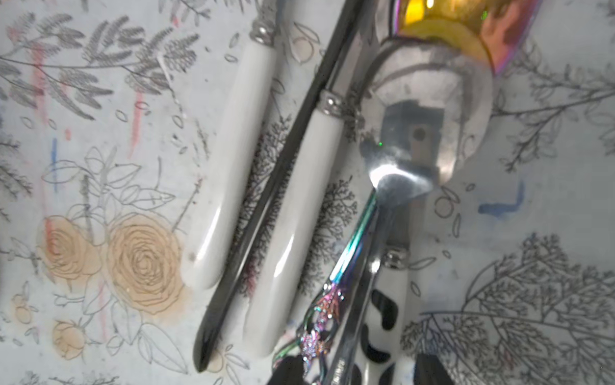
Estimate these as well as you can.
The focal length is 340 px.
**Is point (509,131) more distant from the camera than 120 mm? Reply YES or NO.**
NO

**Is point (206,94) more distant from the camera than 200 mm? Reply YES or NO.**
NO

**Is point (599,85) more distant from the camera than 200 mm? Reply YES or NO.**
NO

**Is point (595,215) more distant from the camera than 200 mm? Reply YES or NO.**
NO

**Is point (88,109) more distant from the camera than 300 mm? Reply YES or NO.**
NO

